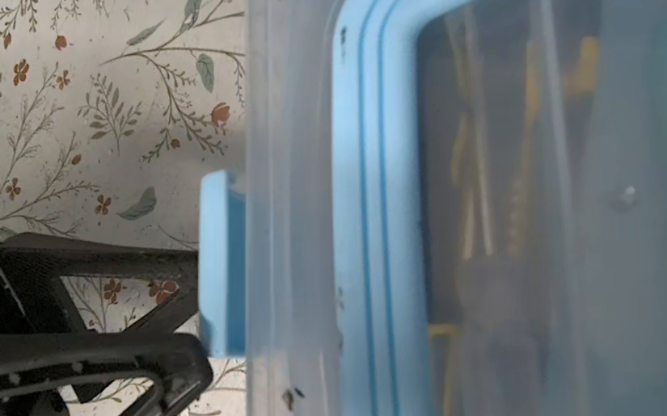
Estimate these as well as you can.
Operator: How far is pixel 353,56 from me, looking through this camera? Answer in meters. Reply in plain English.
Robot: Pixel 353,56 sits 0.122 meters from the camera.
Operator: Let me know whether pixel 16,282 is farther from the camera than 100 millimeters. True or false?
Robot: true
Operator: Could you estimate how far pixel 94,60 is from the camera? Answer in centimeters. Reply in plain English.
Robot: The range from the camera to pixel 94,60 is 33.2 centimeters.
